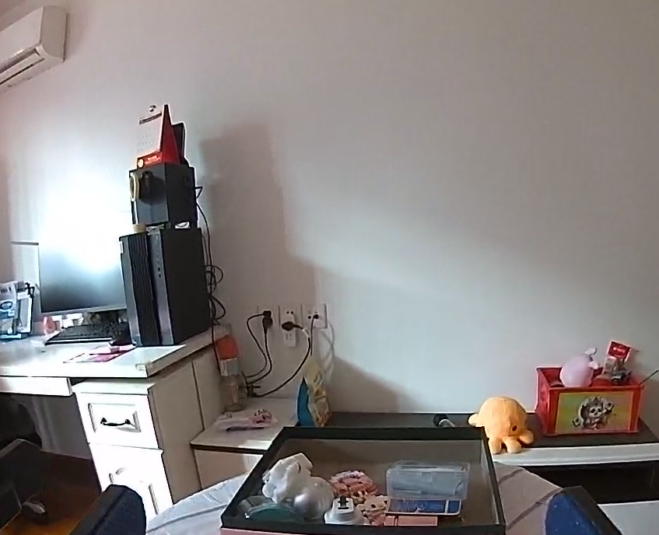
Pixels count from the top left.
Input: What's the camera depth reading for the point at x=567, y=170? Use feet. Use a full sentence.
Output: The distance from the camera to the point at x=567, y=170 is 4.7 ft.
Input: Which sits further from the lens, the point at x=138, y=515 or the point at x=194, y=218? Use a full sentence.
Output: From the camera's viewpoint, the farther of the point at x=194, y=218 and the point at x=138, y=515 is the point at x=194, y=218.
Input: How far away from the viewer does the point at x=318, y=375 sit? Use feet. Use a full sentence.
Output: The image puts the point at x=318, y=375 at a depth of 5.2 ft.
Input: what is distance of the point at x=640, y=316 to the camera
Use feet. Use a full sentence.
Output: The camera is separated from the point at x=640, y=316 by 4.6 ft.
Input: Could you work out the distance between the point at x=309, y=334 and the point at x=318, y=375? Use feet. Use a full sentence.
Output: The 3D distance between the point at x=309, y=334 and the point at x=318, y=375 comes to 0.5 ft.
